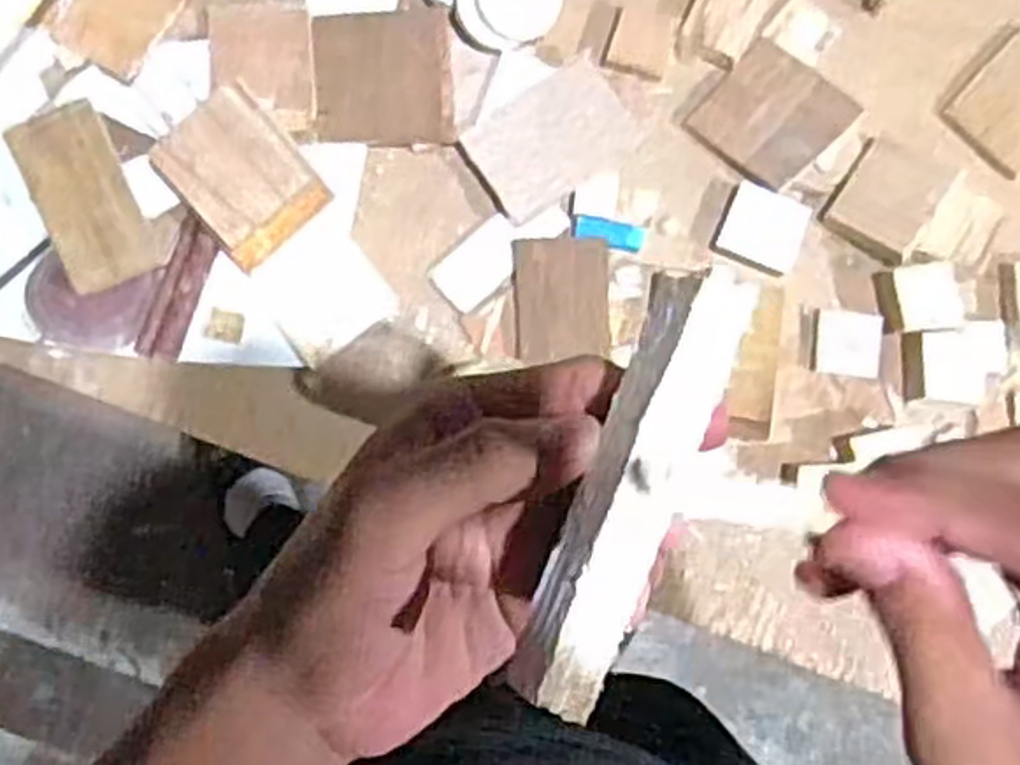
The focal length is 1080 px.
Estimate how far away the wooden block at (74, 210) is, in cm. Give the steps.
Endpoints: (44, 113), (128, 282)
Real size ~ 12.0 cm
Apparent size = sqrt((128 - 44)**2 + (282 - 113)**2) = 189 px
Depth = focal length * real size / apparent size = 1080 * 12.0 / 189 = 68.6 cm
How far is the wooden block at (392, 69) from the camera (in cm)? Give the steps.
Endpoints: (314, 77), (453, 77)
Real size ~ 9.3 cm
Apparent size = 453 - 314 = 139 px
Depth = focal length * real size / apparent size = 1080 * 9.3 / 139 = 72.3 cm
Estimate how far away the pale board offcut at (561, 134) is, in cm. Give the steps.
Endpoints: (484, 187), (619, 97)
Real size ~ 10.7 cm
Apparent size = sqrt((619 - 484)**2 + (187 - 97)**2) = 162 px
Depth = focal length * real size / apparent size = 1080 * 10.7 / 162 = 71.3 cm
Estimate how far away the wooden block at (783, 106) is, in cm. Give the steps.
Endpoints: (719, 75), (819, 156)
Real size ~ 8.5 cm
Apparent size = sqrt((819 - 719)**2 + (156 - 75)**2) = 129 px
Depth = focal length * real size / apparent size = 1080 * 8.5 / 129 = 71.2 cm
